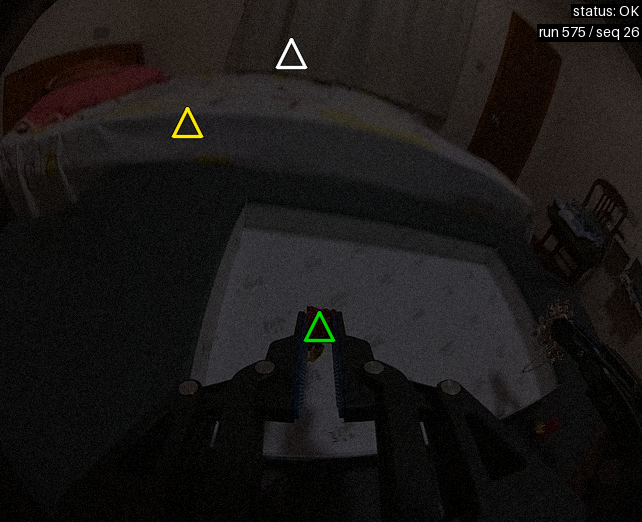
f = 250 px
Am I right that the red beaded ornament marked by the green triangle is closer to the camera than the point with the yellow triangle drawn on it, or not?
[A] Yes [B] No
A
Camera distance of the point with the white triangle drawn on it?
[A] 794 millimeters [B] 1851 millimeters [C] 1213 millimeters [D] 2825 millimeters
C
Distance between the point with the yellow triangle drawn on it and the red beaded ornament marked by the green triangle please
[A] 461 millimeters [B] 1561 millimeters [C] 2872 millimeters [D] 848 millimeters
A
